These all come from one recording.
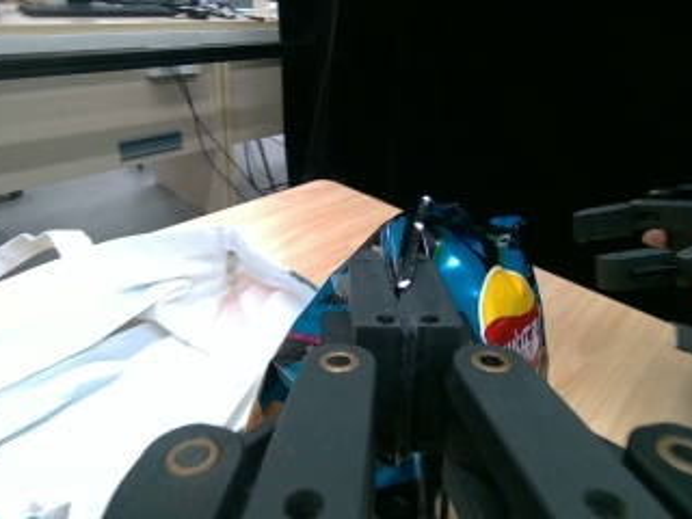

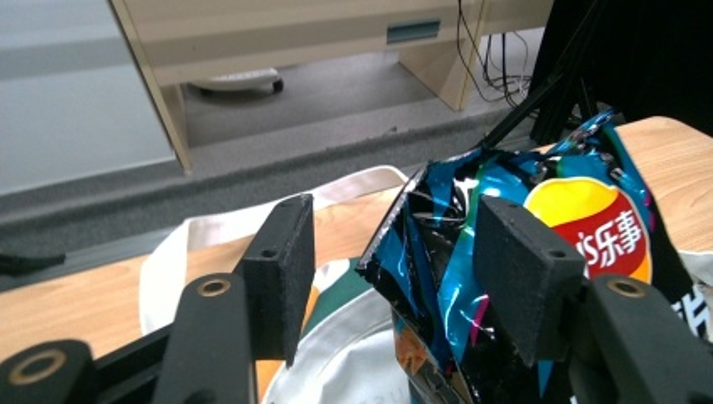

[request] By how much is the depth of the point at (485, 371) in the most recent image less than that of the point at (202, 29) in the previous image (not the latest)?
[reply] 1.31 metres
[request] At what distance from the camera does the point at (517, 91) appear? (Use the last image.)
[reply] 1.75 metres
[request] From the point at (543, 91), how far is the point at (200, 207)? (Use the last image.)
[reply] 1.27 metres
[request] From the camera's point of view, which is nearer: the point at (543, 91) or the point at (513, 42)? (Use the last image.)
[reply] The point at (543, 91)
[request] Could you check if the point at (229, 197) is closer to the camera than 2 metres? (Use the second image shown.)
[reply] Yes
